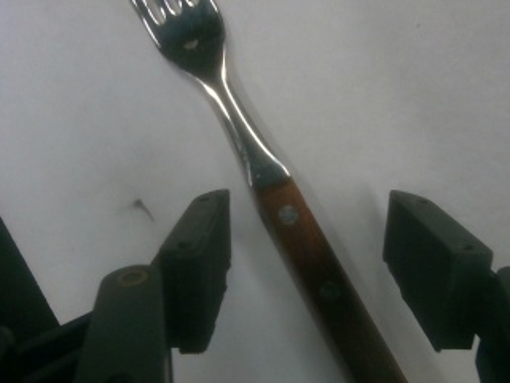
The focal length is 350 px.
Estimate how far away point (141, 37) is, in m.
0.119
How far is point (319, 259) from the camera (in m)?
0.109
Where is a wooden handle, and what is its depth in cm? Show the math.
Pixel: (335, 302)
Endpoints: (306, 300), (346, 277)
Apparent size = √((346 - 306)² + (300 - 277)²) = 46 px
Physical size ≈ 1.5 cm
Distance from the camera = focal length × physical size / apparent size = 350 × 1.5 / 46 = 11.4 cm
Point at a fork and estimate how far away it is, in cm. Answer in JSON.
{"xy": [182, 21], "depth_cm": 11.7}
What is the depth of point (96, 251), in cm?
12.1
